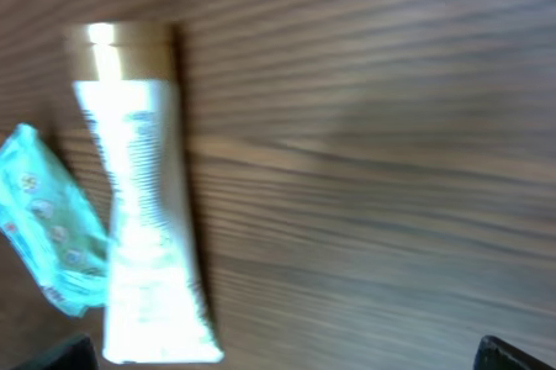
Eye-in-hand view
- Relative to the gripper, is the green packet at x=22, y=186 on the left? (yes/no)
= yes
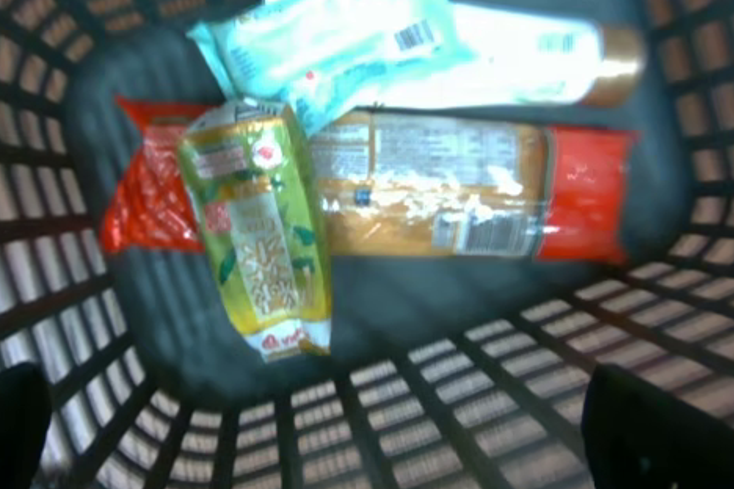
- Relative to the gripper, is the green packet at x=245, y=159 on the left? (yes/no)
= yes
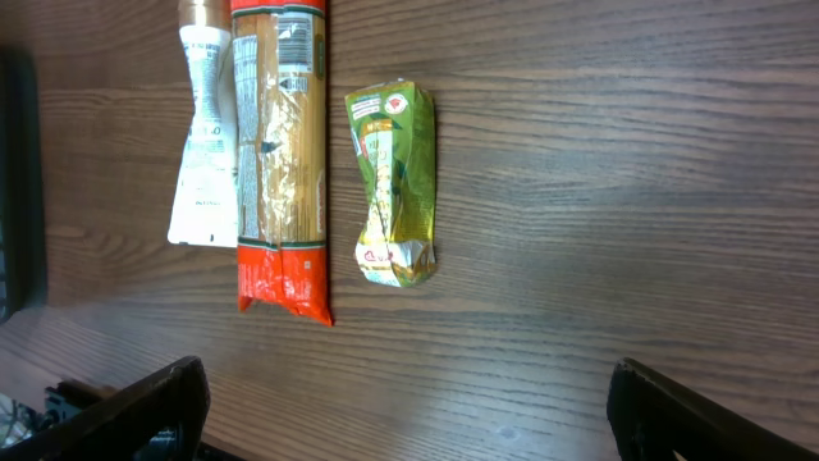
- Relative to the gripper, is the green packet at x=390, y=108 on the left? (yes/no)
= yes
